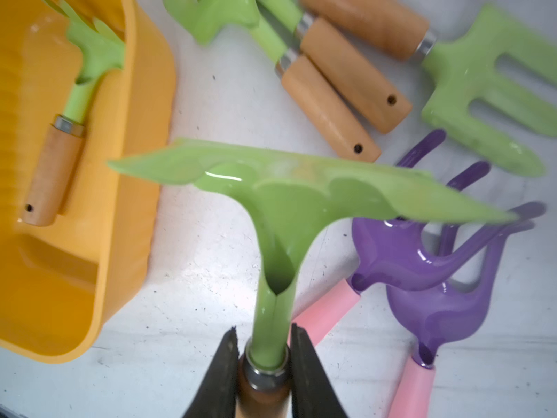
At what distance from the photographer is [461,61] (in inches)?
5.73

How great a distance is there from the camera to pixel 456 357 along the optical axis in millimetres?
183

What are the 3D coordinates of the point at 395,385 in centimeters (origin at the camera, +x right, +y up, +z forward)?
(9.2, -13.1, 19.1)

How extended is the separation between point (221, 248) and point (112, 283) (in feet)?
0.250

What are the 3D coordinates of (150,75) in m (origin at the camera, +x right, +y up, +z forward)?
(-0.077, 0.074, 0.135)

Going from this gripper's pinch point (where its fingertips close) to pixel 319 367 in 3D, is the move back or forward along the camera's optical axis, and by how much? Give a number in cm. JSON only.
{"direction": "back", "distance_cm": 2.2}

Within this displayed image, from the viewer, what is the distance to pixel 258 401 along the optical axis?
79mm

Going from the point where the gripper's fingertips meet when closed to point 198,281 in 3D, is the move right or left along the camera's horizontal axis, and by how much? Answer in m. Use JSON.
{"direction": "left", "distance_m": 0.064}

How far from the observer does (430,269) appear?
16.6 cm

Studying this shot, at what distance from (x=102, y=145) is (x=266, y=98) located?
0.141 meters

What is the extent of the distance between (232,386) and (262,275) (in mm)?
32

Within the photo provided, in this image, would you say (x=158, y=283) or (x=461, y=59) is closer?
(x=461, y=59)

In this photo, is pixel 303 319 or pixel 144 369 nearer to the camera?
pixel 303 319

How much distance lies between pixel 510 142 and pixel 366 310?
0.459 feet

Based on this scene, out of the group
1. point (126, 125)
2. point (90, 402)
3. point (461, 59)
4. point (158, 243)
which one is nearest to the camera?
point (126, 125)

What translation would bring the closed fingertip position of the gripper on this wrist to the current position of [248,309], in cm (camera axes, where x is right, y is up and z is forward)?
(-2.1, -2.8, 10.0)

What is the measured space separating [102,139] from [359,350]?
0.263m

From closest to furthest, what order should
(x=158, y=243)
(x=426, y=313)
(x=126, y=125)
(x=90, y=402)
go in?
1. (x=126, y=125)
2. (x=426, y=313)
3. (x=158, y=243)
4. (x=90, y=402)

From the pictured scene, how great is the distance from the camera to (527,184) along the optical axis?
163 mm

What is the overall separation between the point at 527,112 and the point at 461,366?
0.170 metres

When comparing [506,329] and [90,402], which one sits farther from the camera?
[90,402]

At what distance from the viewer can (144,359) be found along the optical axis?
21.3cm

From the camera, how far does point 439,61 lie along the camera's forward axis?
147 mm

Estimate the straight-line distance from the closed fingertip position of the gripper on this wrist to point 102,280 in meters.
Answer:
0.110

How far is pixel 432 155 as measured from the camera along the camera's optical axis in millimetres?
166

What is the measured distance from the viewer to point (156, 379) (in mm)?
214

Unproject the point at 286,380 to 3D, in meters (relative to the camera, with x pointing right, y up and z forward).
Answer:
(0.002, -0.054, 0.080)
